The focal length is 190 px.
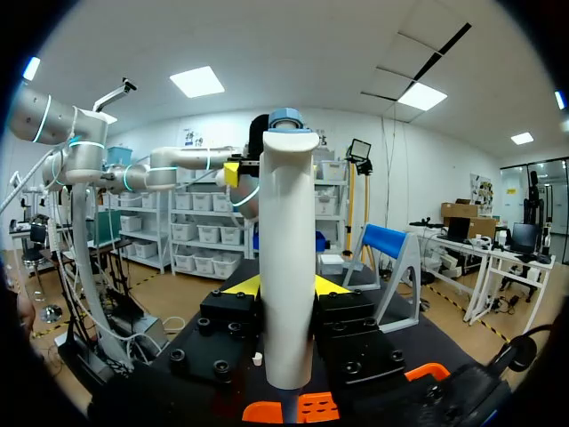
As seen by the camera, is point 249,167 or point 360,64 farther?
point 360,64

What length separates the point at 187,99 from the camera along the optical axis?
7.289 feet

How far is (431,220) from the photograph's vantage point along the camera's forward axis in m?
2.642

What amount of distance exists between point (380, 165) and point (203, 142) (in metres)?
2.897

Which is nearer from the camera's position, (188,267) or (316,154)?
(188,267)

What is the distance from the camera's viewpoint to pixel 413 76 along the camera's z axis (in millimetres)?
1450

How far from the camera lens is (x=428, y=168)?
2639mm

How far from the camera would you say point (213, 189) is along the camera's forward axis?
265.8 cm

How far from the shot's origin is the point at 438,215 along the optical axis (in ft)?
8.649

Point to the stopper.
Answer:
[259,358]

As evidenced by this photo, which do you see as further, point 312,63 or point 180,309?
point 312,63

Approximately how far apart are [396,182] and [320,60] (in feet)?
7.009

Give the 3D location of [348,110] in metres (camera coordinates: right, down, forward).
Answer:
(0.973, -1.581, 2.659)

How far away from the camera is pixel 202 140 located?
274.5cm

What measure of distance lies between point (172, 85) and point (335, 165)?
2466mm

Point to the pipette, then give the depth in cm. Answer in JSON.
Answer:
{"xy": [286, 268], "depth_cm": 8.1}

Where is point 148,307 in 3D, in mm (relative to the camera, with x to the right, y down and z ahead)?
(-1445, 1025, 1323)

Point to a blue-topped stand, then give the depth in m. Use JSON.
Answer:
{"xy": [384, 238], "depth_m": 0.484}

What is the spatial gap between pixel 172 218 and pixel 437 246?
14.601 feet

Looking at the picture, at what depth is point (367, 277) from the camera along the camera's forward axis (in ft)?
2.562
